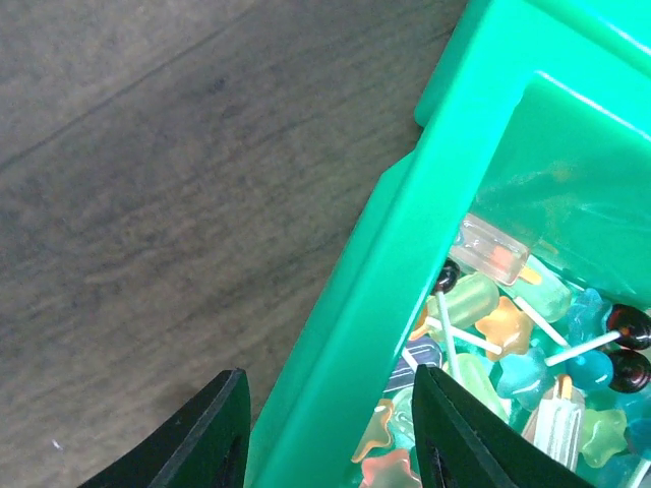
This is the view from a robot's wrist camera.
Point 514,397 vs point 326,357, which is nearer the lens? point 326,357
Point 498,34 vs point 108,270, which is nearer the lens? point 498,34
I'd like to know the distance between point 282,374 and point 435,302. roughly 0.054 metres
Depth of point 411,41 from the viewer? roughly 0.138 metres
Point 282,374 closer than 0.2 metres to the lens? yes
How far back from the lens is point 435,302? roughly 0.128 metres
